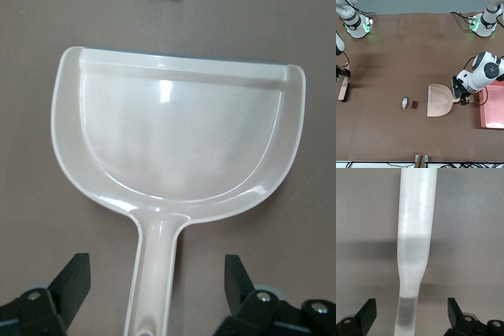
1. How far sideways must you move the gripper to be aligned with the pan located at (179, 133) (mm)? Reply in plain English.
16 millimetres to the right, approximately.
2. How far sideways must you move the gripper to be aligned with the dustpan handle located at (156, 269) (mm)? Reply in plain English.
3 millimetres to the left, approximately.
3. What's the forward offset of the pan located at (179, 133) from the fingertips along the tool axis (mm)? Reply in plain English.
120 millimetres or so.
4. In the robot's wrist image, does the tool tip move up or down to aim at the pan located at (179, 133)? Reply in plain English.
Up in the wrist-cam view.
